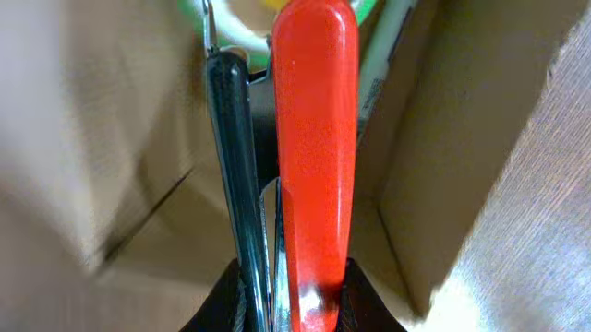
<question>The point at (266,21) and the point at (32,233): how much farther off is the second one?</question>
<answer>8.6 centimeters.</answer>
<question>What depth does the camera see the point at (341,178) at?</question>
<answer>6.2 centimeters.</answer>
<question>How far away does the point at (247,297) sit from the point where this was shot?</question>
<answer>7.8 centimeters.</answer>
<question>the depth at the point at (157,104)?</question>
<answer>19.5 centimeters.</answer>
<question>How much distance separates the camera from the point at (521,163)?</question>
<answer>19.5 centimeters.</answer>
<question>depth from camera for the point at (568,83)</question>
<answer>17.3 centimeters.</answer>
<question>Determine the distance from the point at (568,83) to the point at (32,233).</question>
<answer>40.6 centimeters.</answer>
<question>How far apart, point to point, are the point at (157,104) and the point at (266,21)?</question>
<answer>8.9 centimeters.</answer>
